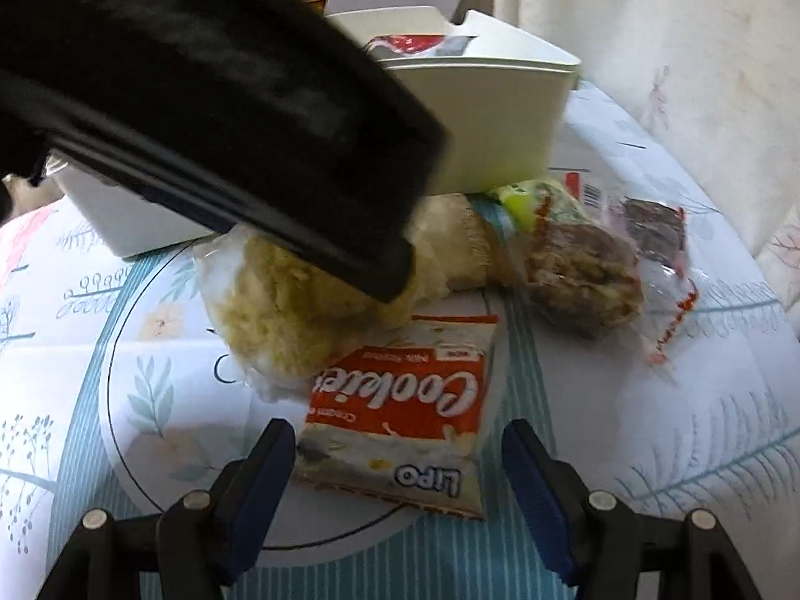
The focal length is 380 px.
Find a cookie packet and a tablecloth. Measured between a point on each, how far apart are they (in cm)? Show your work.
Cookie packet: pixel (406, 426), depth ≈ 11.8 cm
Tablecloth: pixel (705, 456), depth ≈ 11.3 cm
Offset across the image ≈ 12.9 cm
Depth offset = 11.8 - 11.3 = 0.5 cm
Distance = sqrt(offset across the image^2 + depth offset^2) = sqrt(12.9^2 + 0.5^2) = 12.9 cm
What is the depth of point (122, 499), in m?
0.115
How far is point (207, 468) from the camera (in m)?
0.126
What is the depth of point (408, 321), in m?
0.142
